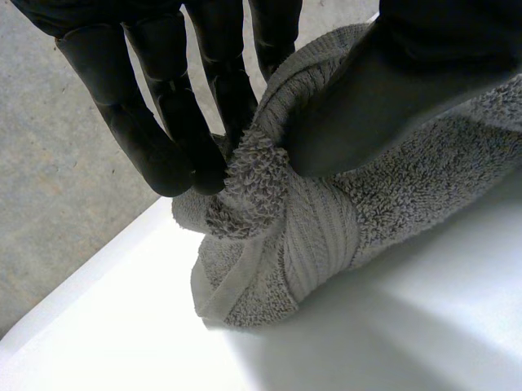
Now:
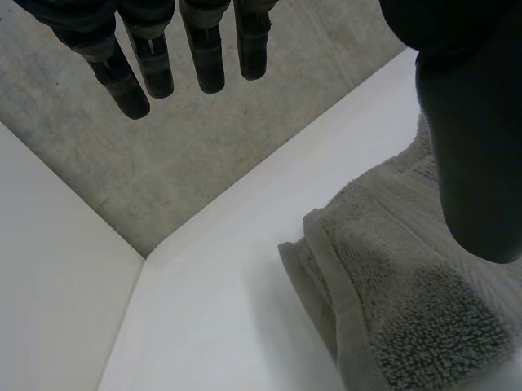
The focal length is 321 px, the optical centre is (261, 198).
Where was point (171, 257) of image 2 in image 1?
[27, 340]
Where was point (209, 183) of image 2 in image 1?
[77, 247]
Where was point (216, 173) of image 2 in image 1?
[85, 235]
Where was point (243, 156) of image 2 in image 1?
[114, 215]
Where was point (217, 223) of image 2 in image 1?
[82, 293]
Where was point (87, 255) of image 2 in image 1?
out of view
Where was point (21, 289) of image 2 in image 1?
out of view
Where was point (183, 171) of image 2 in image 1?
[45, 237]
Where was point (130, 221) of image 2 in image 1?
out of view
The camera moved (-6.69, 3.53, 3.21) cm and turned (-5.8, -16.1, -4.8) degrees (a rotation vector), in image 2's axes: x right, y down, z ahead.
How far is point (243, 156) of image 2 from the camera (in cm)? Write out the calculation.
In image 1: (114, 215)
Lens distortion: small
With the camera's turn undone = (114, 215) rotated by (5.8, 16.1, 4.8) degrees = (213, 174)
Disparity in x = 213 - 243 = -30 px
Pixels from centre = 213 - 261 = -48 px
Depth = (focal length · move right - pixels from centre · move ahead) / disparity = (321 · (-6.69) - (-48) · 3.21) / (-30) = (-2147.49 - (-154.08)) / (-30) = -1993.41 / (-30) = 66.4 cm
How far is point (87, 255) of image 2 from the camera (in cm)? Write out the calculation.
In image 1: out of view, so can't triangulate
Estimated depth ≈ 53.8 cm
